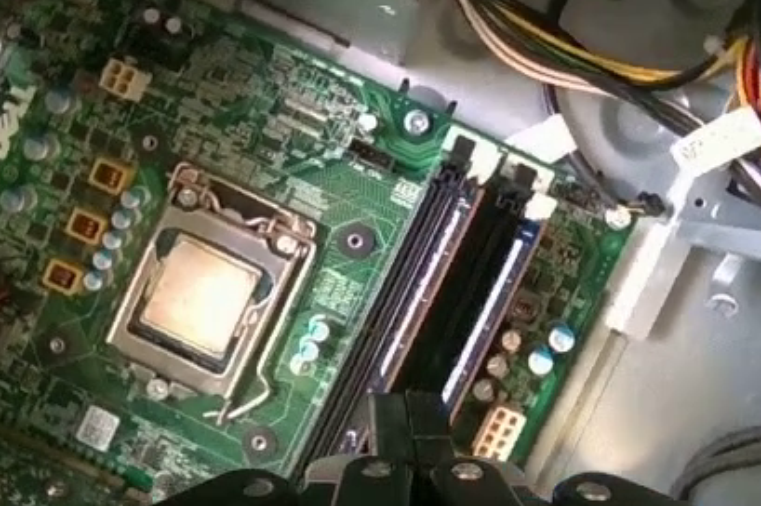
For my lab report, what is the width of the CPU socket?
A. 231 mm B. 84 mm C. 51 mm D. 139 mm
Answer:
C.
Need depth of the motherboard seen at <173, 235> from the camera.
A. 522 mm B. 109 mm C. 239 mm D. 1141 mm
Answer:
C.
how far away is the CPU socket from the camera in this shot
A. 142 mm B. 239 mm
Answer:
B.
